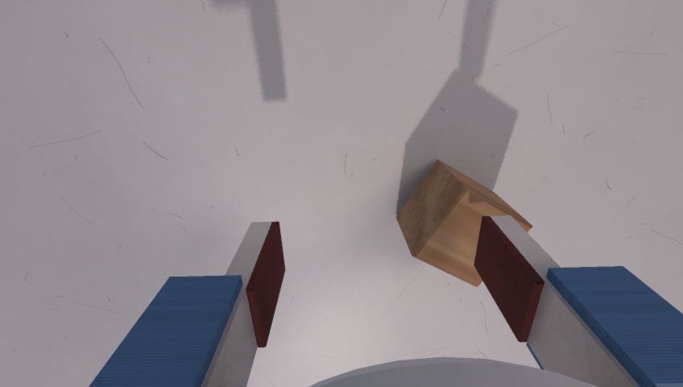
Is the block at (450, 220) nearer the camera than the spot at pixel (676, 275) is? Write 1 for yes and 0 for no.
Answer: 1
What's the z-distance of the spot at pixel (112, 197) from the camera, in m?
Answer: 0.141 m
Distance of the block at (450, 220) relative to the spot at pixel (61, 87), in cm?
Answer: 15.2 cm
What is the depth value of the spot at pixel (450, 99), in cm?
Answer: 13.1 cm
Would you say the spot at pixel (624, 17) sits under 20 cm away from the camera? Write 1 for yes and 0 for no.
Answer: 1
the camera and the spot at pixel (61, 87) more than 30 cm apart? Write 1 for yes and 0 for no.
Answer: 0
